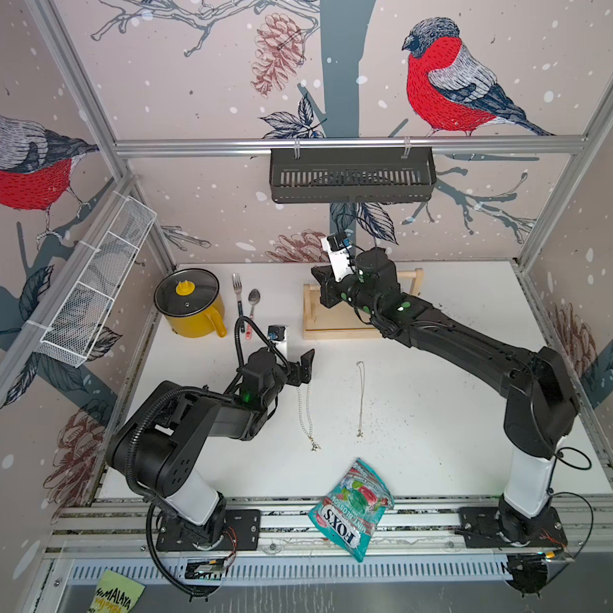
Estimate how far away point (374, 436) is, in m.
0.870
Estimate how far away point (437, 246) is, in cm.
122.3
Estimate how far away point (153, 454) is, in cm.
45.7
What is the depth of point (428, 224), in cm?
117.0
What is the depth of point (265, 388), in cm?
73.9
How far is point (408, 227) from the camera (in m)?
1.177
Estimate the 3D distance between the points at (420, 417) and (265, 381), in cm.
40.9
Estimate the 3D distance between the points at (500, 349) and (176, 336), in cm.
85.4
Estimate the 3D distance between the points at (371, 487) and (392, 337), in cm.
34.5
